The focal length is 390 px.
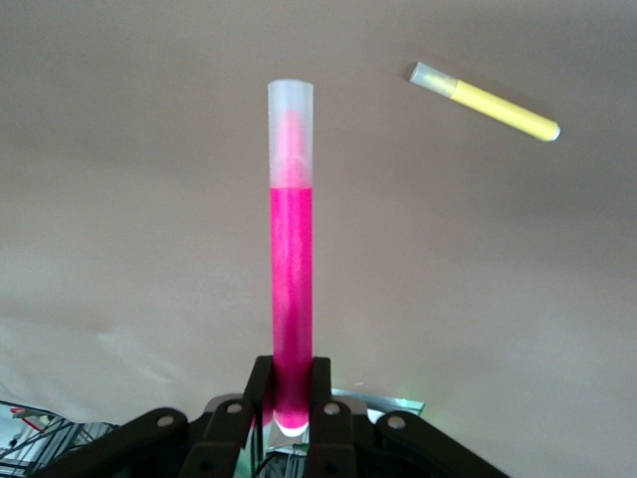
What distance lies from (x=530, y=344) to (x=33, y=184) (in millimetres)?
627

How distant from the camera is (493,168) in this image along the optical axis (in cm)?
35.1

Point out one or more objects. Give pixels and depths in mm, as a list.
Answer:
- yellow pen (488, 104): 310 mm

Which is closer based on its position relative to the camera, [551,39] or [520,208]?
[551,39]

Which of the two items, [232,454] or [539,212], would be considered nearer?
[232,454]

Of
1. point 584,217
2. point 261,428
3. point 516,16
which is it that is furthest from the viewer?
point 584,217

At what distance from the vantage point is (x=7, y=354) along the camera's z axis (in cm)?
68.1

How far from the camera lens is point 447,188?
370mm

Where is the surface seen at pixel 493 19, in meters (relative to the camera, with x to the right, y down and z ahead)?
(0.126, -0.162, 0.279)

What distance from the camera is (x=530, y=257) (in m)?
0.407

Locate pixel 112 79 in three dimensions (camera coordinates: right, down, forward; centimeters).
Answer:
(-18.7, -14.5, 34.3)

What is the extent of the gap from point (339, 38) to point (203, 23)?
110mm

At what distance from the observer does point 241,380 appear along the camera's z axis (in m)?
0.636

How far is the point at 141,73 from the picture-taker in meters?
0.336

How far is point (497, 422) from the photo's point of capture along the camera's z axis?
0.617 metres

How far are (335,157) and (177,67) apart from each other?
15.8cm

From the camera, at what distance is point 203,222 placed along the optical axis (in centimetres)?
43.4

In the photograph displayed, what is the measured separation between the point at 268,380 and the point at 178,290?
1.343 ft
